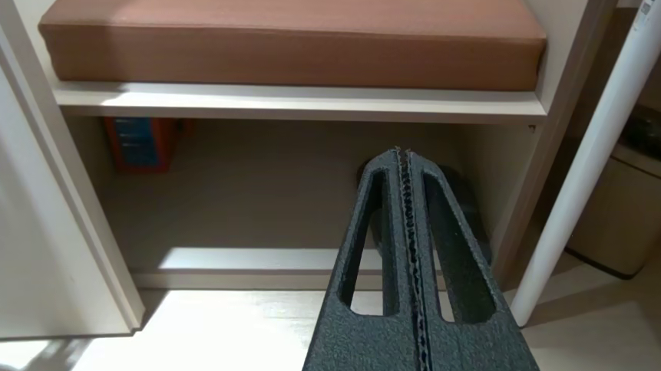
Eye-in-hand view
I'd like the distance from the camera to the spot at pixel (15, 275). 76.2 cm
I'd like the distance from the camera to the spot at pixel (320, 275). 92.6 cm
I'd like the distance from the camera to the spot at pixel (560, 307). 91.9 cm
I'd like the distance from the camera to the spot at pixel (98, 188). 100.9 cm
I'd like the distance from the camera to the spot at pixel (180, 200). 103.8 cm
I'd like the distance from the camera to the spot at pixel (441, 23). 67.3 cm
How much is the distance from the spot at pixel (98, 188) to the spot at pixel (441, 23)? 73.9 cm
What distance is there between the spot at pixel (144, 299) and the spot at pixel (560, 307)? 79.2 cm
